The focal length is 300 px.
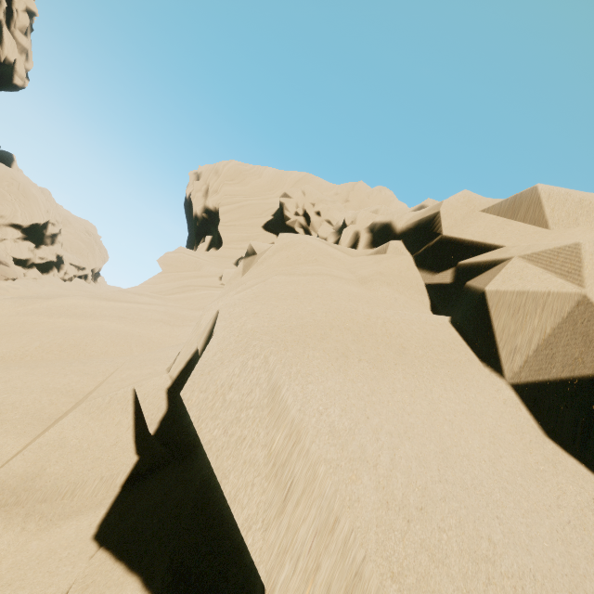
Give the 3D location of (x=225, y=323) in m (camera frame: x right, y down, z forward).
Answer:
(-0.42, 0.16, 1.76)

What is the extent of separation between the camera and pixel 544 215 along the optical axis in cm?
356

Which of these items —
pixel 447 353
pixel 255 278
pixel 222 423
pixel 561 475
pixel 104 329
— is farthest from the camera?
pixel 104 329

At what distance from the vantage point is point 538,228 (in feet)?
11.4

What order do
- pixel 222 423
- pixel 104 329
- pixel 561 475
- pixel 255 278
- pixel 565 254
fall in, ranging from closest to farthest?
pixel 222 423 → pixel 561 475 → pixel 565 254 → pixel 255 278 → pixel 104 329

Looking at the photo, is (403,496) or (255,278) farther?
(255,278)

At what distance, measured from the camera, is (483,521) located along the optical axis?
42.1 inches

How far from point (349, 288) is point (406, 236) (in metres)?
3.14

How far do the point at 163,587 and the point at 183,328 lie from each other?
4.31m

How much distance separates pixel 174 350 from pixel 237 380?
122 inches

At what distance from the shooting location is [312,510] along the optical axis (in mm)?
1031

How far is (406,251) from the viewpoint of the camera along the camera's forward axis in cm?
480

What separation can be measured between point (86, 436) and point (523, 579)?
3001 mm

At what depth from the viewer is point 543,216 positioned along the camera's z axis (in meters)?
3.56

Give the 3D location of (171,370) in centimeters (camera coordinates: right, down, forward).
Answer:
(-121, 71, 287)

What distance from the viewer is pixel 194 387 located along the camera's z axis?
1.33 meters

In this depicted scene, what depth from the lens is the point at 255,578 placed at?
136cm

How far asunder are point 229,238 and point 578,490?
1504 cm

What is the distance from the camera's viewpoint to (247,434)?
47.9 inches

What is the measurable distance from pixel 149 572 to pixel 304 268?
2.81 m

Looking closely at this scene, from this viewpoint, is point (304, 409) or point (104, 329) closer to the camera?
point (304, 409)

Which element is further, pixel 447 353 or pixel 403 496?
pixel 447 353

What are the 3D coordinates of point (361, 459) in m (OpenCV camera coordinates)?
(0.25, 0.62, 1.13)
